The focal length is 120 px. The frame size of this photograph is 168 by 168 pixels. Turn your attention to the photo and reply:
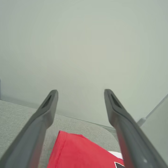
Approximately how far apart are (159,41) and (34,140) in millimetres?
671

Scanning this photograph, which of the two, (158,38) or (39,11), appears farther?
(158,38)

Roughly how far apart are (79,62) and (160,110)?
173.8cm

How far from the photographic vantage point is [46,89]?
25.20 inches

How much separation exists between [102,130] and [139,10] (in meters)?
0.50

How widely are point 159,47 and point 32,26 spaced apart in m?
0.60

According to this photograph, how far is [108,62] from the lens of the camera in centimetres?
59.0

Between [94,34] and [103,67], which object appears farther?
[103,67]

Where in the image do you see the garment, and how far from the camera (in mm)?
[76, 151], 232 mm

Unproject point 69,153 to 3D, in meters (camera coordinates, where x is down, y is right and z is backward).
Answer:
(0.136, -0.028, -0.221)

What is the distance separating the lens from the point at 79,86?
65.0 centimetres

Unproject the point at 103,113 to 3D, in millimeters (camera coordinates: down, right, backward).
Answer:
(192, 130, -771)

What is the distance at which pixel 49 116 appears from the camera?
0.08m

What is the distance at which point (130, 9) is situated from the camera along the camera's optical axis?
1.565 feet

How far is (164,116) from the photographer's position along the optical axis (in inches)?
64.66

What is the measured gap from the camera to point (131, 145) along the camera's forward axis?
0.205ft

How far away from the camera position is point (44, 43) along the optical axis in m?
0.51
